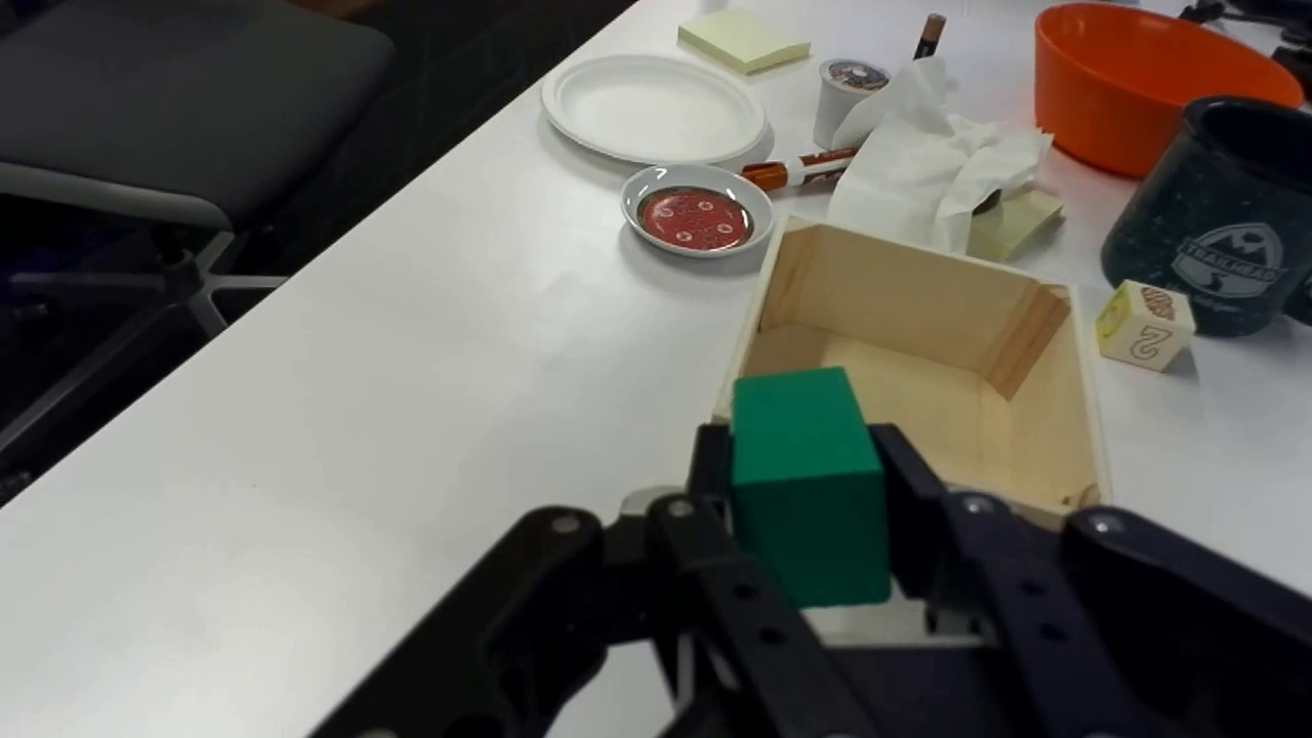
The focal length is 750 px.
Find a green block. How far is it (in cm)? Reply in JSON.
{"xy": [811, 483], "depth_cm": 14.3}
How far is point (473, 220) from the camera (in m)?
0.409
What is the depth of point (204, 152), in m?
0.816
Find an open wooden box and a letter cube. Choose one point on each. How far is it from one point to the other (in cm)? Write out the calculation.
Open wooden box: pixel (901, 283), depth: about 34.5 cm
Letter cube: pixel (1142, 327), depth: about 37.0 cm
Gap in the image plane: about 12.8 cm
Depth gap = 37.0 - 34.5 = 2.5 cm
Total distance = sqrt(gap in the image plane^2 + depth gap^2) = sqrt(12.8^2 + 2.5^2) = 13.0 cm
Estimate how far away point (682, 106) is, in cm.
52.4
